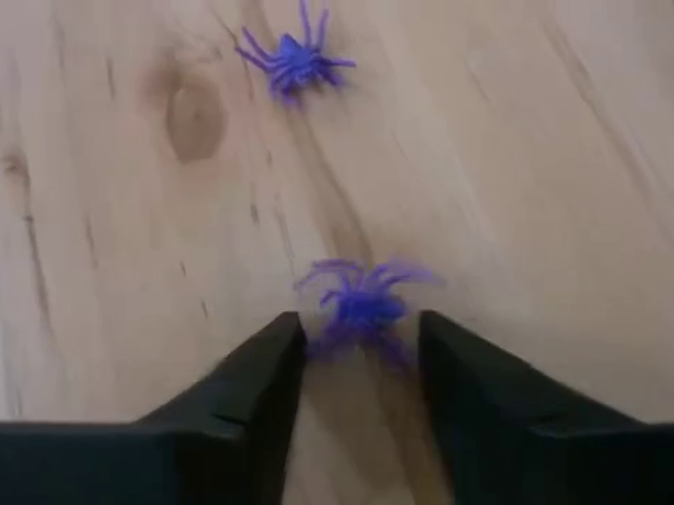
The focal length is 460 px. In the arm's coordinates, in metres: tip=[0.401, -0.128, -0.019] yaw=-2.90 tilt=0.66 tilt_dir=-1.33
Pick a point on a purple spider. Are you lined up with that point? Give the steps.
Purple spider: at (361, 300)
Going straight down, the gripper lands at: (364, 335)
Offset right in the image ≈ -0.001 m
Offset up in the image ≈ 0.007 m
Image right, in the arm's axes = (cos(yaw), sin(yaw)) = (cos(-2.90), sin(-2.90)) = (-0.971, -0.239)
Image up, in the arm's axes = (-sin(yaw), cos(yaw)) = (0.239, -0.971)
Move = offset right * image right + offset up * image up = -0.001 * (-0.971, -0.239) + 0.007 * (0.239, -0.971) = (0.003, -0.007) m
Target = tip + move = (0.401, -0.128) + (0.003, -0.007) = (0.404, -0.135) m
Distance to move = sqrt(0.003^2 + (-0.007)^2) = 0.008 m
Lined up (within 0.02 m)? 0.008 < 0.02, so yes
